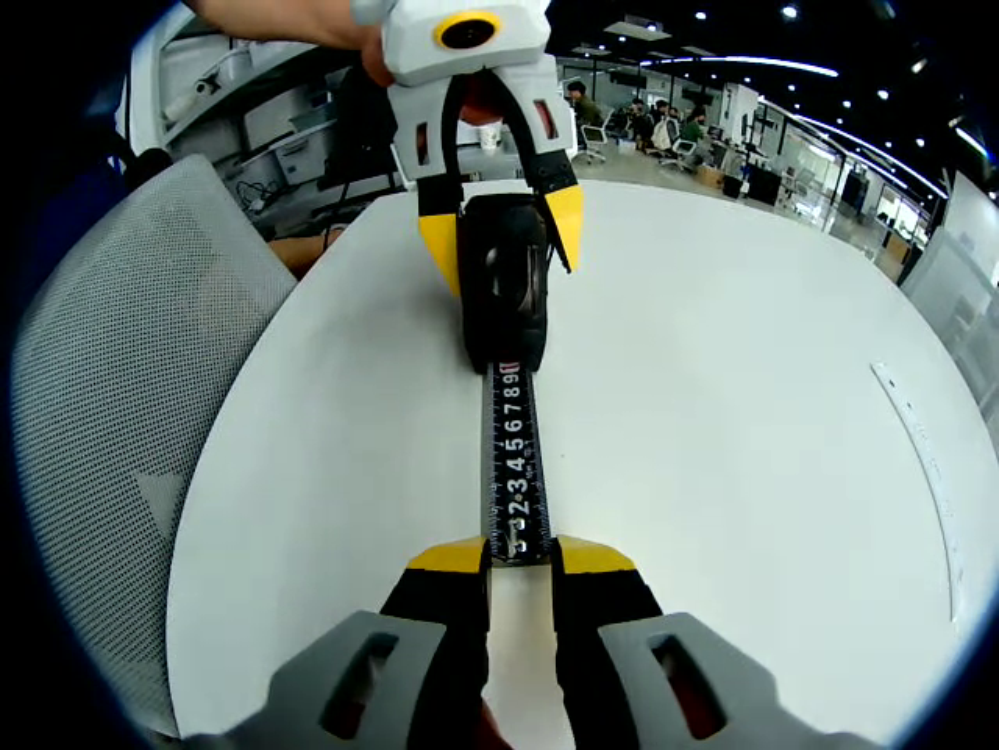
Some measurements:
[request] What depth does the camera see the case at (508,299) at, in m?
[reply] About 0.158m
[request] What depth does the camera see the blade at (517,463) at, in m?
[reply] About 0.135m
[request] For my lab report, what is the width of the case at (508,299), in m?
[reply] About 0.044m
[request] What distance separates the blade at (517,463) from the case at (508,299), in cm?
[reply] About 7.7cm
